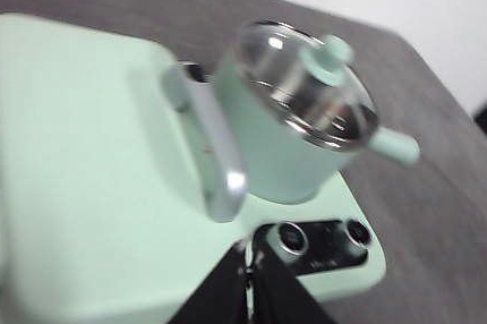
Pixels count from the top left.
Left/right offset of the lid seen at (x=300, y=74) with respect to the end effector?
=> Right 44 millimeters.
Going 610 millimeters along the direction the fingers point: short of the lid seen at (x=300, y=74) still? Return a boolean.
=> False
